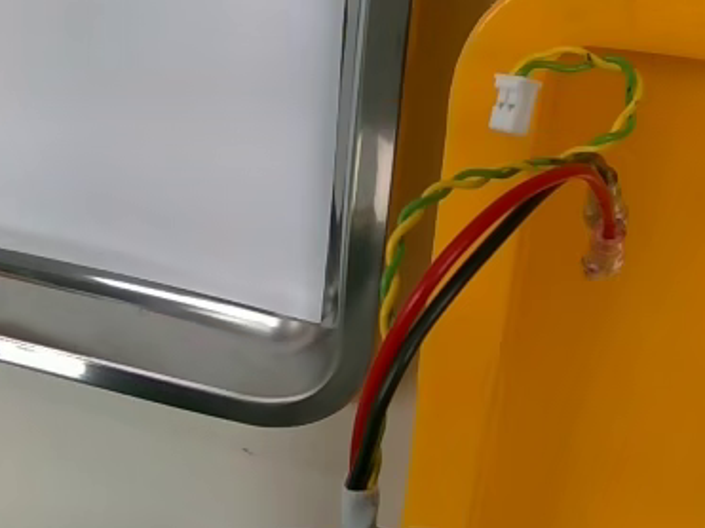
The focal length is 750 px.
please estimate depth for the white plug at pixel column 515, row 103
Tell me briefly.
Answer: Around 0.136 metres.
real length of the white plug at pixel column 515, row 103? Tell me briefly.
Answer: About 0.011 metres.
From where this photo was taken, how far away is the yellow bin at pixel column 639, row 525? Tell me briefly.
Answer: Maybe 0.243 metres.
